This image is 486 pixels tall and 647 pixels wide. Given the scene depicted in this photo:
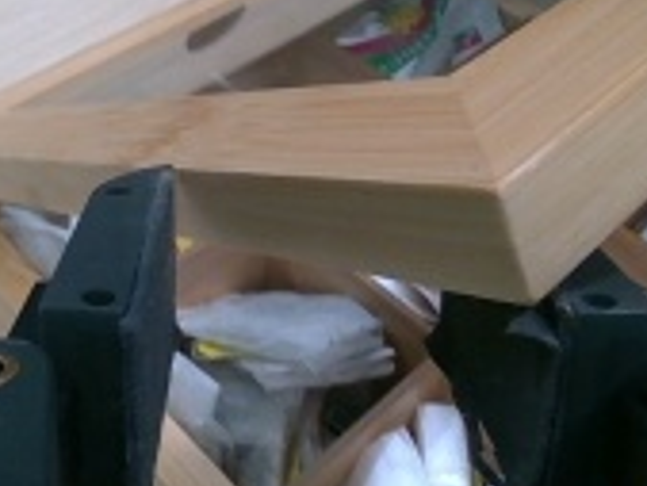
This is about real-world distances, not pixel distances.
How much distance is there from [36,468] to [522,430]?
46 mm

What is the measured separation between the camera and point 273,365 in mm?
211

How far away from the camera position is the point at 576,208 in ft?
0.26

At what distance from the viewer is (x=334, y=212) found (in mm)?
86

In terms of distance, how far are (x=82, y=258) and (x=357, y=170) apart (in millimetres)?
29

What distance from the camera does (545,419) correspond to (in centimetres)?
7.8

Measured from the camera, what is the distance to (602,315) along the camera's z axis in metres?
0.07

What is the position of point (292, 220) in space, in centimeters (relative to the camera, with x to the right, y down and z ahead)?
(-0.4, -0.3, 9.2)

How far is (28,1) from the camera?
0.43 meters

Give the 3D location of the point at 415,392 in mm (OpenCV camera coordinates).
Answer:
(22, 37, 214)

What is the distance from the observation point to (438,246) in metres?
0.08

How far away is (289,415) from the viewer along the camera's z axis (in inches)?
8.60

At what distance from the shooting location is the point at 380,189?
8.0cm

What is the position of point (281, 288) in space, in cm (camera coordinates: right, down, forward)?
(-1.4, 1.4, 25.8)
